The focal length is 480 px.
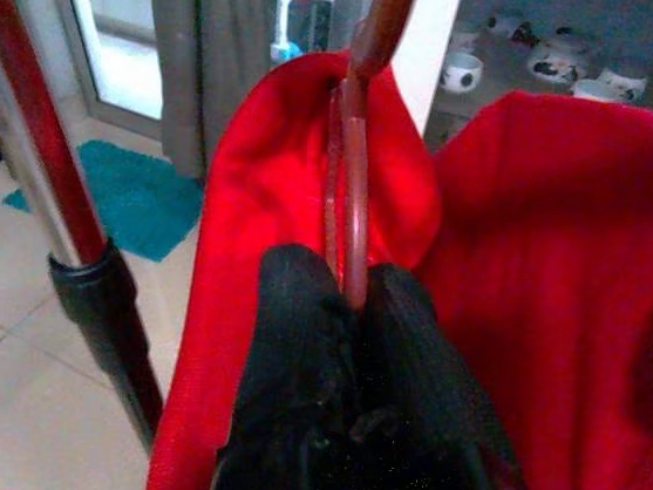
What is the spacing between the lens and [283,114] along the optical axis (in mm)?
130

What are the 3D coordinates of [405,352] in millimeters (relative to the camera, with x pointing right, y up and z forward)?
(11, -15, 68)

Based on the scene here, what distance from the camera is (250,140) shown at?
13.1 centimetres

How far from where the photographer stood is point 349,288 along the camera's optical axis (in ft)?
0.28

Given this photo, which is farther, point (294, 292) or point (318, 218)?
point (318, 218)

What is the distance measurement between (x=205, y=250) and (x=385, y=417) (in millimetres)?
77

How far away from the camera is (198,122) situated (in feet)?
3.49

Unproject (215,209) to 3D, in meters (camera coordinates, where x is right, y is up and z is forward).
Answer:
(-0.030, 0.010, 0.128)

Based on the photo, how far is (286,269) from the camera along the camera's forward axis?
0.08 metres

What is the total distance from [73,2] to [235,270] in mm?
1433

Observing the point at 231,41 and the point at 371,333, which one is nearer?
the point at 371,333

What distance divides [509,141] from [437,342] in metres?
0.14

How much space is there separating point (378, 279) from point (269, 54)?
3.139 feet

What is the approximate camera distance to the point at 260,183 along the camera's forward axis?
0.13 m

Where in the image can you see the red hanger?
[351,184]

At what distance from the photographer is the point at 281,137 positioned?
13.2cm

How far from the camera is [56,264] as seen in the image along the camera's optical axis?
19.1 centimetres

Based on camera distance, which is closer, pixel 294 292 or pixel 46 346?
pixel 294 292
